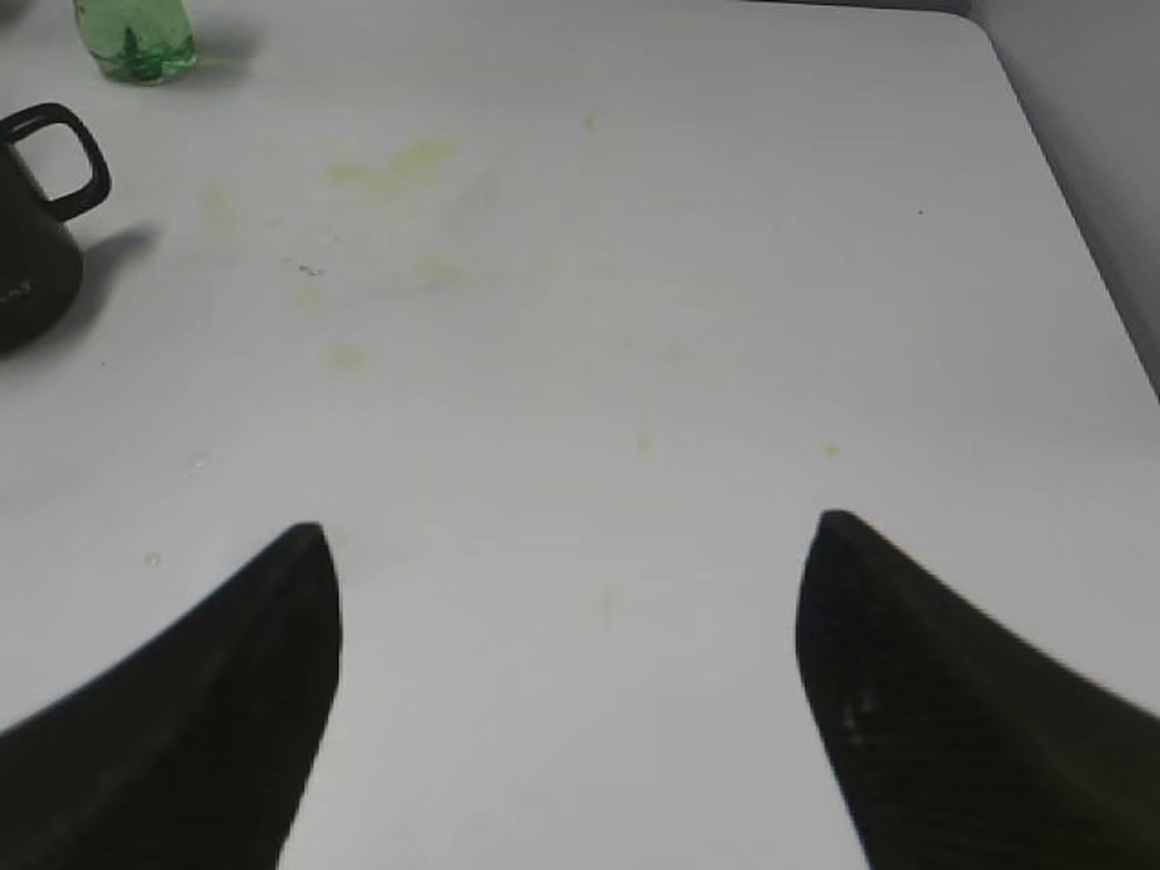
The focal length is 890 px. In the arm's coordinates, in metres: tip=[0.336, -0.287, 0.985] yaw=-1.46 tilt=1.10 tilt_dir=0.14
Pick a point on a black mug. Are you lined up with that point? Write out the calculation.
Black mug: at (42, 270)
Going straight down, the gripper lands: below the picture
Gap right in the picture ≈ -0.235 m
Gap up in the picture ≈ 0.239 m
Picture right, in the arm's axes = (cos(yaw), sin(yaw)) = (cos(-1.46), sin(-1.46)) = (0.111, -0.994)
Picture up, in the arm's axes = (-sin(yaw), cos(yaw)) = (0.994, 0.111)
Move = gap right * picture right + gap up * picture up = -0.235 * (0.111, -0.994) + 0.239 * (0.994, 0.111) = (0.211, 0.260) m
Goal = tip + move = (0.336, -0.287) + (0.211, 0.260) = (0.547, -0.027) m
Length of the move = sqrt(0.211^2 + 0.260^2) = 0.335 m
Lined up (within 0.02 m)? 0.335 >= 0.02, so no
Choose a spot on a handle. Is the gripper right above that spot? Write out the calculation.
Handle: at (42, 116)
Going straight down, the gripper lands: below the picture
Gap right in the picture ≈ -0.230 m
Gap up in the picture ≈ 0.288 m
Picture right, in the arm's axes = (cos(yaw), sin(yaw)) = (cos(-1.46), sin(-1.46)) = (0.111, -0.994)
Picture up, in the arm's axes = (-sin(yaw), cos(yaw)) = (0.994, 0.111)
Move = gap right * picture right + gap up * picture up = -0.230 * (0.111, -0.994) + 0.288 * (0.994, 0.111) = (0.261, 0.261) m
Goal = tip + move = (0.336, -0.287) + (0.261, 0.261) = (0.597, -0.026) m
Length of the move = sqrt(0.261^2 + 0.261^2) = 0.369 m
Lined up (within 0.02 m)? 0.369 >= 0.02, so no
